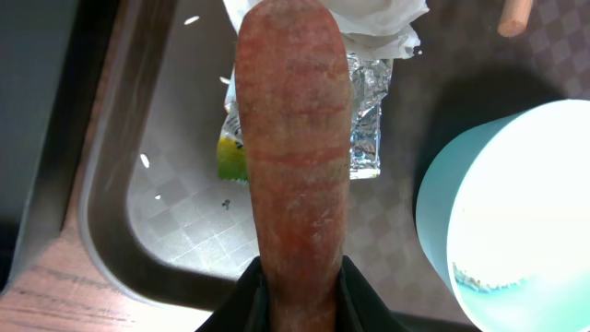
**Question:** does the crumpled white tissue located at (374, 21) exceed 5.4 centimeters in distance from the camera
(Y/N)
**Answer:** Y.

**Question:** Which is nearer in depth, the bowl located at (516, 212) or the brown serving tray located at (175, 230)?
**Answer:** The brown serving tray is in front.

